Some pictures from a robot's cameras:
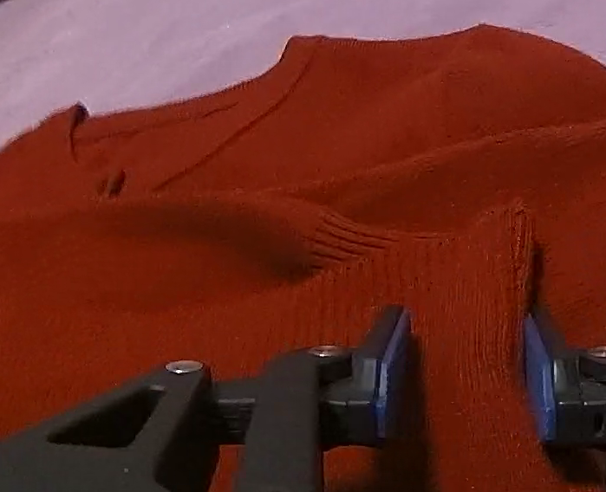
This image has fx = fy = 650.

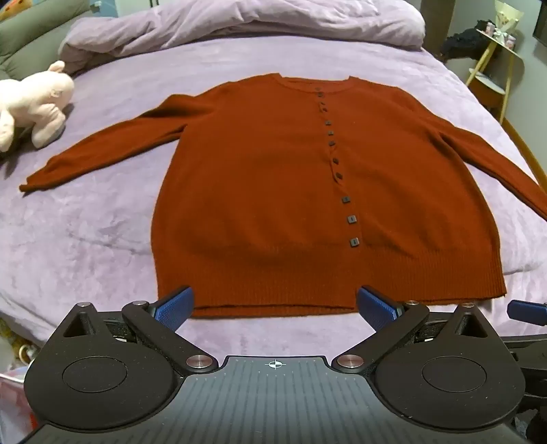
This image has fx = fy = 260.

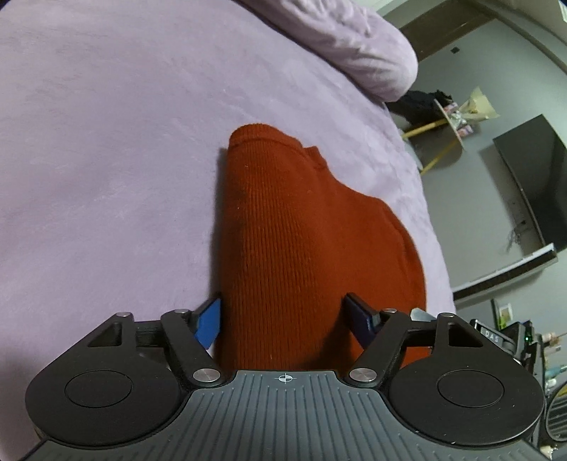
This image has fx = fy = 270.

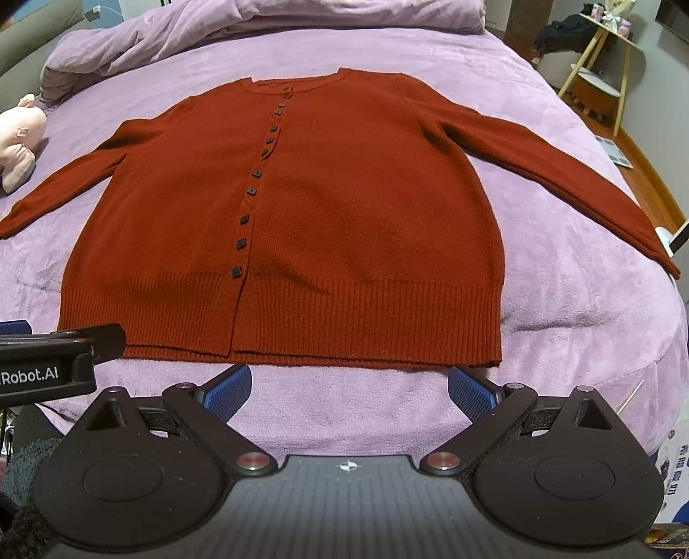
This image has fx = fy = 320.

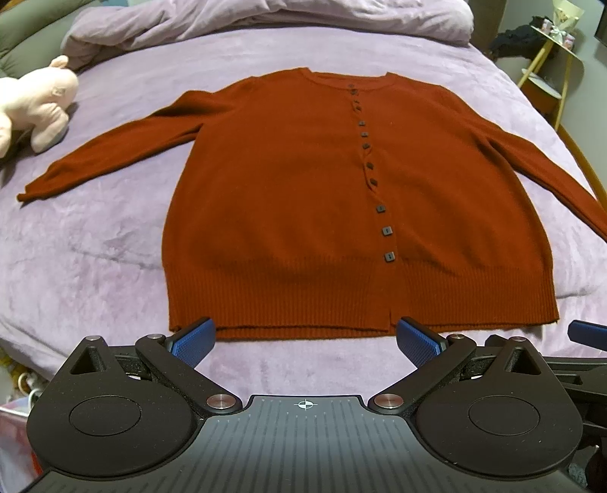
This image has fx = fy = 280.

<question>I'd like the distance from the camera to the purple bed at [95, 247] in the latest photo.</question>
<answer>29.1 centimetres</answer>
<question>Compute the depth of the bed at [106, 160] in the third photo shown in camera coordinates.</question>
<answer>13.0 centimetres</answer>
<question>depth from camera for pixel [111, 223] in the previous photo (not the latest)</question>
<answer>30.9 centimetres</answer>
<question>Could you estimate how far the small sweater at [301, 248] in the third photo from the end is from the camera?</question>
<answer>13.5 centimetres</answer>
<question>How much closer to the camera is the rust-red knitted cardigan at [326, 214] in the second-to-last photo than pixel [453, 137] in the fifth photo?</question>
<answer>8.6 centimetres</answer>
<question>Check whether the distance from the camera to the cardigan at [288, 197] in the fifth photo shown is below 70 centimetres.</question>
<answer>yes</answer>
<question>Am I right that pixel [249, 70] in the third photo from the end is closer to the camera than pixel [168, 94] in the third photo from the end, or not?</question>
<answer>no</answer>
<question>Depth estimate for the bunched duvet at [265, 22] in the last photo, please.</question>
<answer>72.7 centimetres</answer>
